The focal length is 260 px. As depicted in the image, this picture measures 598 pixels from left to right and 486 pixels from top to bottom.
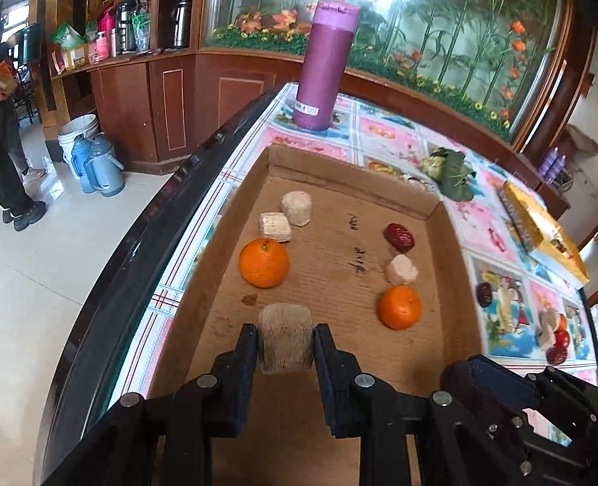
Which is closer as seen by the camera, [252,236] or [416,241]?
[252,236]

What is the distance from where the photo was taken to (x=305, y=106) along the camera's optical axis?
36.2 cm

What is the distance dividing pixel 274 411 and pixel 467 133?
147.6cm

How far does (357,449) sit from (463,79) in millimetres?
1545

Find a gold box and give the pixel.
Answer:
[540,232]

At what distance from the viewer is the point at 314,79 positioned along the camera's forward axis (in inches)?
12.92

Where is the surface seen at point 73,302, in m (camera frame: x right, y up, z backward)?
(-0.988, -0.239, -0.794)

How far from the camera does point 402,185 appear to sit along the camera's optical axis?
263mm

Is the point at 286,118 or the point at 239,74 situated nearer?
the point at 286,118

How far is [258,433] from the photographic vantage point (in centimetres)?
12.3

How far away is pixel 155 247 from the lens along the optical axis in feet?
0.641

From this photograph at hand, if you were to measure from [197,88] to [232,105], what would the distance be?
0.216 m

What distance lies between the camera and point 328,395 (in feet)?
0.243

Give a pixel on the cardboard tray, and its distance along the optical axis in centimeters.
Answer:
(454,283), 20.7 centimeters

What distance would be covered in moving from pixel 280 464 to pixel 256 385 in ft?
0.179

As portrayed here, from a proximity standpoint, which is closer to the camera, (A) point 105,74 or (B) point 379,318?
(B) point 379,318

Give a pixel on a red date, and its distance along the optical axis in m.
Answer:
(400, 237), 0.235 m

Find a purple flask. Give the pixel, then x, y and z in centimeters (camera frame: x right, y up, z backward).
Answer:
(326,64), at (4.2, 25.8, -30.8)

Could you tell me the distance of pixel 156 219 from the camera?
21.4 centimetres

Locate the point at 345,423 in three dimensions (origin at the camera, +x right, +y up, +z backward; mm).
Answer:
(15, -53, -62)

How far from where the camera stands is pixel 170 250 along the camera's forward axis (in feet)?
0.645
